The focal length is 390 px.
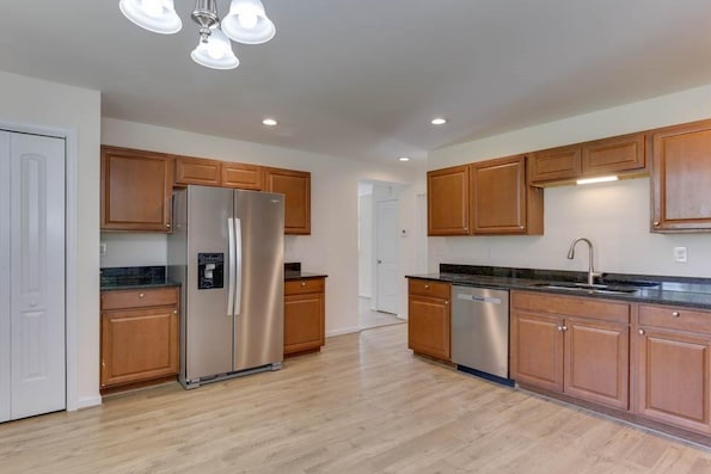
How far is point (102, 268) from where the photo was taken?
367 cm

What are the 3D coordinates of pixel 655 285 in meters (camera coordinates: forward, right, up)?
(3.11, 2.39, -0.39)

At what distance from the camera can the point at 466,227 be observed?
4.21 metres

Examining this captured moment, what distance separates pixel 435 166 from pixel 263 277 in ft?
8.22

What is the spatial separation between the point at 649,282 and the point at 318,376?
2960mm

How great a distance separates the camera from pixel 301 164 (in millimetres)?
5088

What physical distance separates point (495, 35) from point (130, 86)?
2.61 m

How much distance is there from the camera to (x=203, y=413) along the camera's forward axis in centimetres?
293

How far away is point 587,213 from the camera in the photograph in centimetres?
358

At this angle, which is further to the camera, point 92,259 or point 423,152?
point 423,152

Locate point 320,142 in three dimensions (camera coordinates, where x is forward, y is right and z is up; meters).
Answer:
(4.64, -0.41, 1.11)

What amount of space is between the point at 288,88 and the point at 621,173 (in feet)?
8.91

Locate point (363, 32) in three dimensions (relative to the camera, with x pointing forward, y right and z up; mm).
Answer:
(2231, 47, 1148)

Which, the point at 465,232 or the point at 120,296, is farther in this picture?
the point at 465,232

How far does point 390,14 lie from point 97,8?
4.94 ft

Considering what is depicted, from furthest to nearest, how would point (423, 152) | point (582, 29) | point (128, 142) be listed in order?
point (423, 152) → point (128, 142) → point (582, 29)

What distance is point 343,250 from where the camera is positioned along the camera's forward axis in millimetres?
5471

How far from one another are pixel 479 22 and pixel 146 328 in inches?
133

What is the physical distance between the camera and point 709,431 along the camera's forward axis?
7.76ft

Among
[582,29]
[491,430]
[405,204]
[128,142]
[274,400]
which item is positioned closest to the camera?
[582,29]

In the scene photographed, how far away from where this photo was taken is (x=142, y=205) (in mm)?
3634

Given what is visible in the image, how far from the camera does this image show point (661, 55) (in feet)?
8.09
